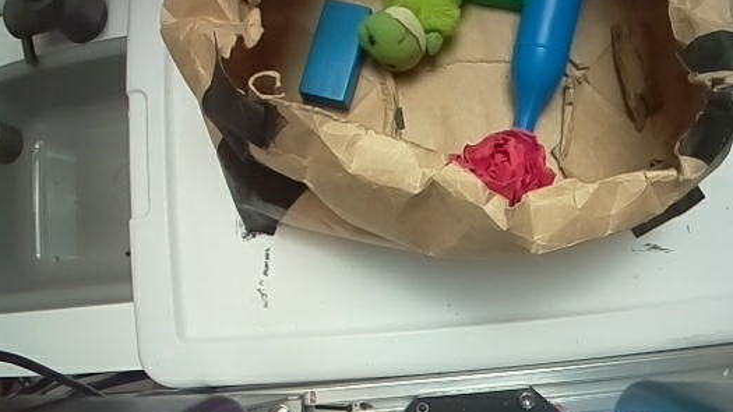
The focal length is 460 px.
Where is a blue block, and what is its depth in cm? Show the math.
Position in the image: (328, 80)
Endpoints: (323, 105), (348, 3)
Apparent size = √((348 − 323)² + (105 − 3)²) = 105 px
Physical size ≈ 6.6 cm
Depth = focal length × physical size ÷ apparent size = 460 × 6.6 ÷ 105 = 28.9 cm
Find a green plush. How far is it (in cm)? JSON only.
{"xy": [419, 16], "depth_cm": 26.2}
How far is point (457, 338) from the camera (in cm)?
28.3
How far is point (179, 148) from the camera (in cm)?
29.3
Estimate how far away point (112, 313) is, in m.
0.300
